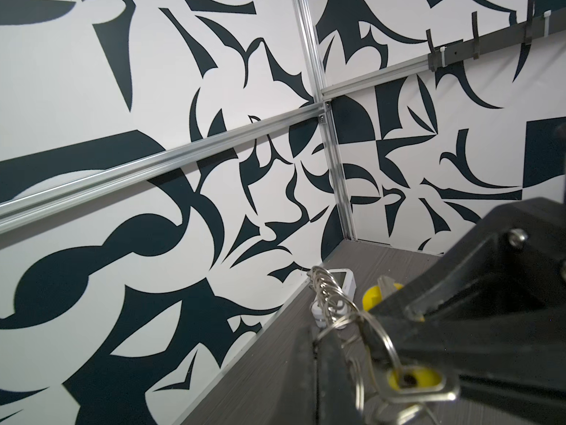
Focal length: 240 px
How far is the surface at (334, 164) from me, looking through this camera? Answer in a sentence. Its depth is about 0.783 meters.
For the surface at (160, 61) and the surface at (244, 308), which is farther from the camera? Answer in a sentence. The surface at (244, 308) is the farther one.
What distance is the surface at (481, 270) from the camera at? Tell me briefly. Roughly 0.087 meters.
Give me the range from the camera to the surface at (121, 315). Tell me briefly. Maybe 0.443 meters.
